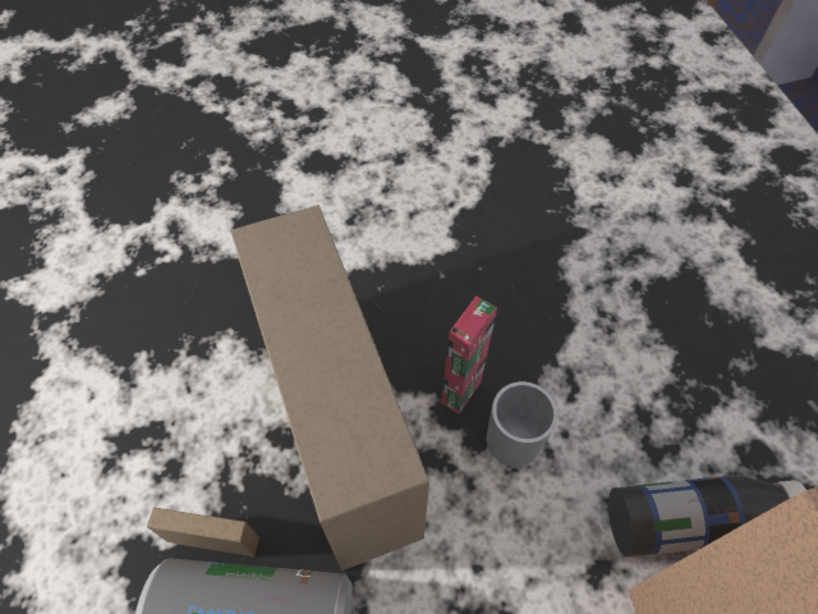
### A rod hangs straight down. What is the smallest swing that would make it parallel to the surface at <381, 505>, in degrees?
1 deg

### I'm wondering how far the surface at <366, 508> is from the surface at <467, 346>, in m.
0.12m

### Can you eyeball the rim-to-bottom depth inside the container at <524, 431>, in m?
0.05m

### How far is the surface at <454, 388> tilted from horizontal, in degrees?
90 deg

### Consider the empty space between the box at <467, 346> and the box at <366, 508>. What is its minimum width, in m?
0.05m

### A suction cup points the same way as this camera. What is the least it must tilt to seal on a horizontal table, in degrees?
31 deg

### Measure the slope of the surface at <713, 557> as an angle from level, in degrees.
90 deg

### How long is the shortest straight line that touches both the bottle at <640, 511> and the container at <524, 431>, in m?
0.05m

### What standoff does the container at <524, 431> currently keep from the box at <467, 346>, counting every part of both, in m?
0.02m

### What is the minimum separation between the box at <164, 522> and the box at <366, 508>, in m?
0.05m

